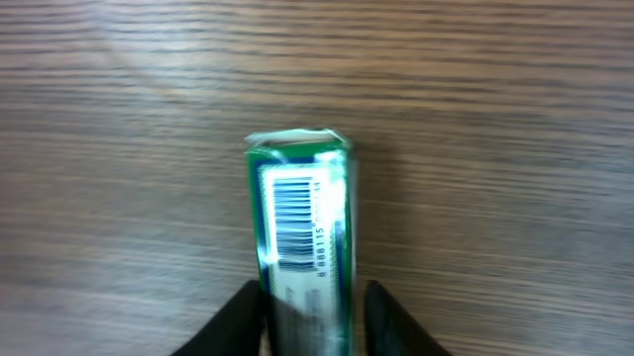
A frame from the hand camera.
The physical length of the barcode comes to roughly 2 centimetres.
